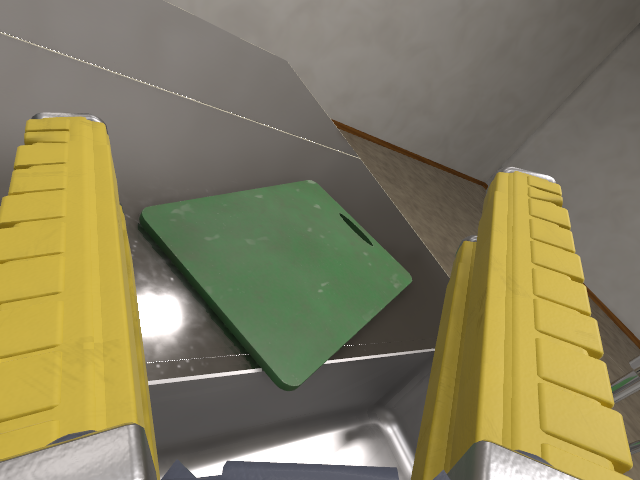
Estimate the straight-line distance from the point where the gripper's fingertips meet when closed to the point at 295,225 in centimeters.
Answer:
47.4

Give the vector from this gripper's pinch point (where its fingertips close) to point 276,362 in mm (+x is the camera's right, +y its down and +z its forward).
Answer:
(-37, 137, 265)

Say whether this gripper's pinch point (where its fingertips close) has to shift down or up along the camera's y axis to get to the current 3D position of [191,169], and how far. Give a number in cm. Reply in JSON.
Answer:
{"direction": "up", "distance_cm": 8.5}

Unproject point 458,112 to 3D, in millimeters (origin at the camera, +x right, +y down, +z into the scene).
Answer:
(1508, -1388, 4509)

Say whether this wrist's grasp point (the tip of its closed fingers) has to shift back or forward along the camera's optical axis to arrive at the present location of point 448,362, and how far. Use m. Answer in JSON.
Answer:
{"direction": "back", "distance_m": 0.035}

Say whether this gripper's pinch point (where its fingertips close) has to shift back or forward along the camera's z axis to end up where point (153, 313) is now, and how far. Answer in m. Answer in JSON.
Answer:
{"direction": "forward", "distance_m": 0.240}

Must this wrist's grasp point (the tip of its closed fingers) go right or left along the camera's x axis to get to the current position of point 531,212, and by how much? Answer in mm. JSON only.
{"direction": "right", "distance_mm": 65}

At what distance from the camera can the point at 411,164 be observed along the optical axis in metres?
4.521

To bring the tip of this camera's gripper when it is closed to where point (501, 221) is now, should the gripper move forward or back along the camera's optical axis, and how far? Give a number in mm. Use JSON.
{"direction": "back", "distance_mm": 33}

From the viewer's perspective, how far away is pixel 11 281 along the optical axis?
0.236ft

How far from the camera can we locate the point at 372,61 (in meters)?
3.575

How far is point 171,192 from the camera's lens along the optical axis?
1.734 ft

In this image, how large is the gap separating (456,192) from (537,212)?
4897 millimetres

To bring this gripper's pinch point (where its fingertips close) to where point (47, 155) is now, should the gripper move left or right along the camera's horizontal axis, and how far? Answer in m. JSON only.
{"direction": "left", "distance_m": 0.061}

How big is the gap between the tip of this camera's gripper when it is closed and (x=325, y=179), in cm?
69.5

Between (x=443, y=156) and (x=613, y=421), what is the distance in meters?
5.218

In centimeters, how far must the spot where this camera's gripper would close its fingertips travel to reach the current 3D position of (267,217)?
45.1

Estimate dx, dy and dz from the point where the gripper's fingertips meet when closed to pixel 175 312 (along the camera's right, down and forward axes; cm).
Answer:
(-13.4, 8.6, 25.4)

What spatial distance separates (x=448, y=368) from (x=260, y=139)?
0.738m

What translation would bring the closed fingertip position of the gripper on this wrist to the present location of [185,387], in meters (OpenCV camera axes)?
(-0.112, 0.145, 0.218)
